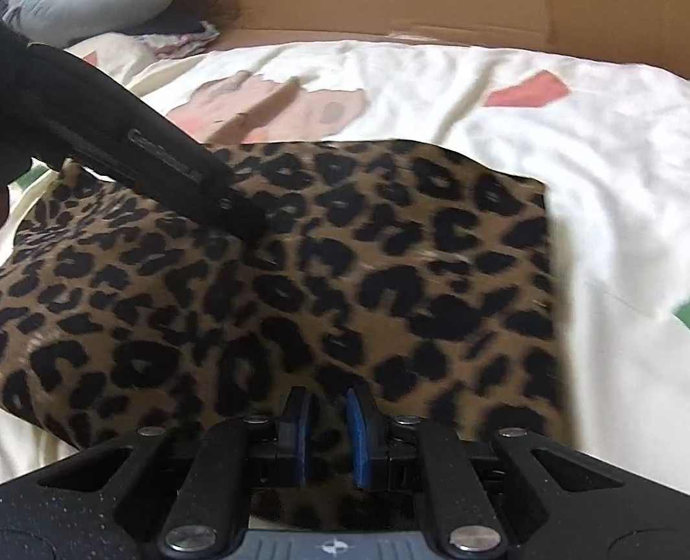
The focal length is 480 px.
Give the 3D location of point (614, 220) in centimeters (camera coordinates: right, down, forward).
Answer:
(14.6, -3.3, 23.5)

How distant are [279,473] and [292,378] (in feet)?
0.27

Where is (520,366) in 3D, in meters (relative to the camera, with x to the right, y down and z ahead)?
(0.061, 0.030, 0.161)

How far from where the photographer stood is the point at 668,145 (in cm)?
27.7

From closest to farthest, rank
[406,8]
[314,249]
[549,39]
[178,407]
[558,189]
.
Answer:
[178,407]
[314,249]
[558,189]
[549,39]
[406,8]

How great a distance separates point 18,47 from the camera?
0.11m

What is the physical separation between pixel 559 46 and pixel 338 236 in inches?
15.12

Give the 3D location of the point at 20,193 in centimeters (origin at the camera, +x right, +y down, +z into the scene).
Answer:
(-32.4, -8.9, 40.6)

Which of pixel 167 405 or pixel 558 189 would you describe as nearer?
pixel 167 405

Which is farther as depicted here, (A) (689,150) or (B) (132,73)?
(B) (132,73)

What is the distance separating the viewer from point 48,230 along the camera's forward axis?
31.1cm

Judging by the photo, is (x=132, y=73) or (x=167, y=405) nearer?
(x=167, y=405)

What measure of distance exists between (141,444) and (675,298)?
0.745ft

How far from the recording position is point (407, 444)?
0.10 m

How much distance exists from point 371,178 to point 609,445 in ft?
0.53

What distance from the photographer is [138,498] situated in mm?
65

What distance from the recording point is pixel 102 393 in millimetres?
175

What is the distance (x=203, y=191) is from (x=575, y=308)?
0.16m

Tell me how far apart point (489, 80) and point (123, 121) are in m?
0.34

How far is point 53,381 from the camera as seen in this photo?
0.17 metres

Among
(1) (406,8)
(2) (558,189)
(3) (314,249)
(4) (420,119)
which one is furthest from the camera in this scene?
(1) (406,8)

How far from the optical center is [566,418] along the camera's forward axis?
6.48 inches

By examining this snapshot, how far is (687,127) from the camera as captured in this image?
282 mm
